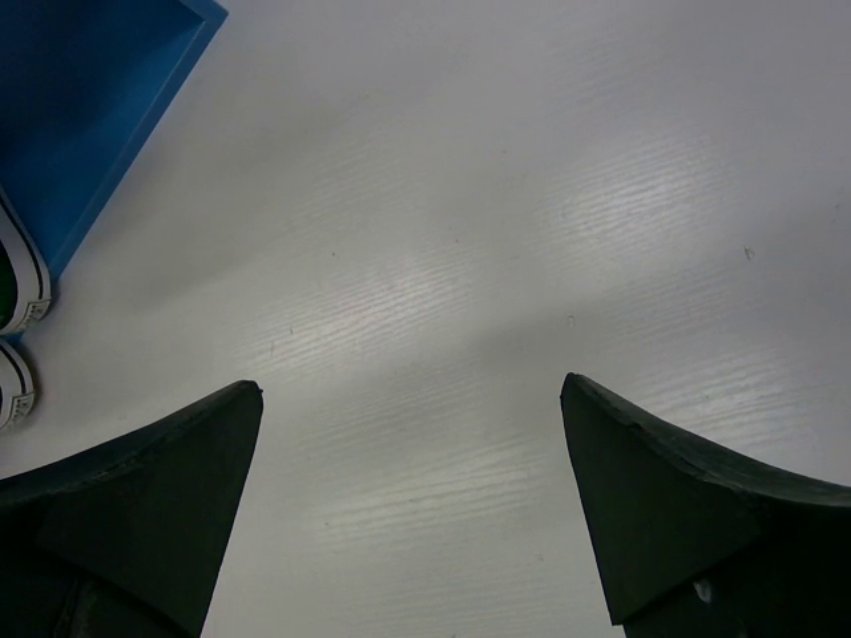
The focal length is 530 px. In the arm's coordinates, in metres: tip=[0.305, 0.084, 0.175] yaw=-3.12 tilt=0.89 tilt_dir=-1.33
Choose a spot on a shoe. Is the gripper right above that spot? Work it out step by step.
Shoe: pixel (24, 278)
Going straight down, the gripper lands at: (492, 352)
Gap right in the picture ≈ -0.297 m
Gap up in the picture ≈ 0.048 m
Picture right, in the arm's axes = (cos(yaw), sin(yaw)) = (cos(-3.12), sin(-3.12)) = (-1.000, -0.022)
Picture up, in the arm's axes = (-sin(yaw), cos(yaw)) = (0.022, -1.000)
Move = gap right * picture right + gap up * picture up = -0.297 * (-1.000, -0.022) + 0.048 * (0.022, -1.000) = (0.298, -0.041) m
New position = tip + move = (0.305, 0.084) + (0.298, -0.041) = (0.603, 0.043) m
Distance to move = sqrt(0.298^2 + (-0.041)^2) = 0.301 m
Lined up (within 0.02 m)? 0.301 >= 0.02, so no
